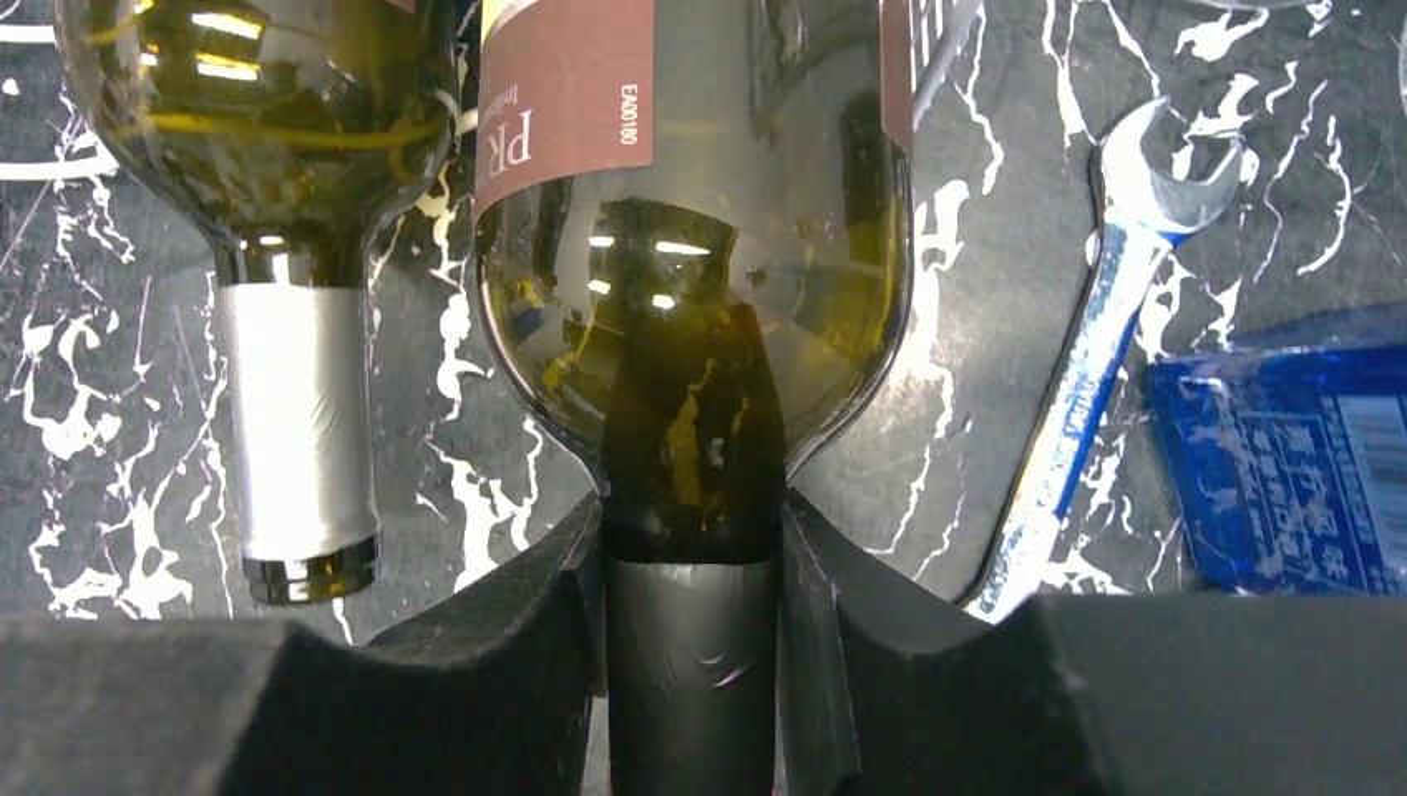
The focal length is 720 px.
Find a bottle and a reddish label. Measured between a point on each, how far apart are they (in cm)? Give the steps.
Bottle: at (691, 166), depth: about 9.2 cm
Reddish label: at (569, 48), depth: about 9.4 cm
Offset across the image: about 2.3 cm
Depth offset = 9.4 - 9.2 = 0.2 cm
Distance = sqrt(offset across the image^2 + depth offset^2) = sqrt(2.3^2 + 0.2^2) = 2.3 cm
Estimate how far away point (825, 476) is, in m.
0.194
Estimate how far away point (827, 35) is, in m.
0.097
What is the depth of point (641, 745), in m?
0.110
